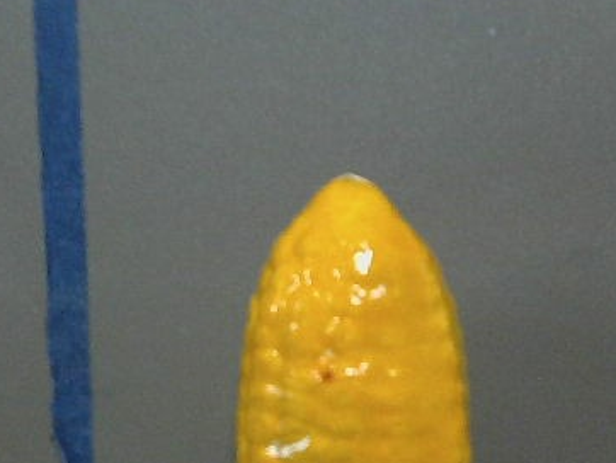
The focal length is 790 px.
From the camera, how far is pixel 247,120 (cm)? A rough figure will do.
18 centimeters from the camera.
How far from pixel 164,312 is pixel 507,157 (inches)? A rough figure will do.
Somewhere around 3 inches.
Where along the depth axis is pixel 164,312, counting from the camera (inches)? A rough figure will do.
7 inches or so.
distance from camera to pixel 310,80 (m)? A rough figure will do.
Somewhere near 0.18 meters.
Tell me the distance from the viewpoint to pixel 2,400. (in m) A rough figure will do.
Looks like 0.18 meters.
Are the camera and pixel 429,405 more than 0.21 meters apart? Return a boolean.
False
